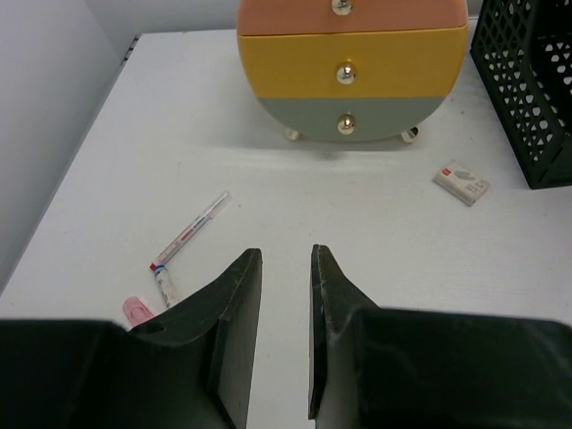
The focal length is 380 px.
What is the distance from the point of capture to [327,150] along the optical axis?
512 mm

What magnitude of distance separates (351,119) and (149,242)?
29.0cm

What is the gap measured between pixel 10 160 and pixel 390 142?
566mm

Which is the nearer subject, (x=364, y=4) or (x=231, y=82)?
(x=364, y=4)

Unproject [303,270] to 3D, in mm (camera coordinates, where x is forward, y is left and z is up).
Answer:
(430, -20, -63)

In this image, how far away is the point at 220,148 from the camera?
0.545 meters

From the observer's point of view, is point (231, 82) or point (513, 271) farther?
point (231, 82)

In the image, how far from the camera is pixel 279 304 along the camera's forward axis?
0.414 m

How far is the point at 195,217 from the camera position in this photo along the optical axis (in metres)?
0.490

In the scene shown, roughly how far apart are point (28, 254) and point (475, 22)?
73.1 centimetres

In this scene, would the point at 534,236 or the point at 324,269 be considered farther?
the point at 534,236

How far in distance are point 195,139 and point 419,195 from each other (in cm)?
32.2

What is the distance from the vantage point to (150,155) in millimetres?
559

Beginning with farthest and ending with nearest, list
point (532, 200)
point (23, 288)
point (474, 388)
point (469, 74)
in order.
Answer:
point (469, 74) > point (23, 288) > point (532, 200) > point (474, 388)

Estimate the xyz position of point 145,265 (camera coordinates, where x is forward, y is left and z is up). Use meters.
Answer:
(0.465, 0.170, -0.062)

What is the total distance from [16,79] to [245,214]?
0.439m

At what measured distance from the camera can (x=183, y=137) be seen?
0.566 meters

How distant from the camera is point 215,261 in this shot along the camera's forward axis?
453mm

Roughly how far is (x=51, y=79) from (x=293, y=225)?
0.520 metres

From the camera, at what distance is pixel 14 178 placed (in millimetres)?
596

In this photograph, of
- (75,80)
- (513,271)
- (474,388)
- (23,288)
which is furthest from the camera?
(75,80)

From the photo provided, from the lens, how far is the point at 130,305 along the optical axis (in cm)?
43.2

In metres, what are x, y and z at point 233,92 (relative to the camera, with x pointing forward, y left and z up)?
(0.601, 0.083, 0.191)
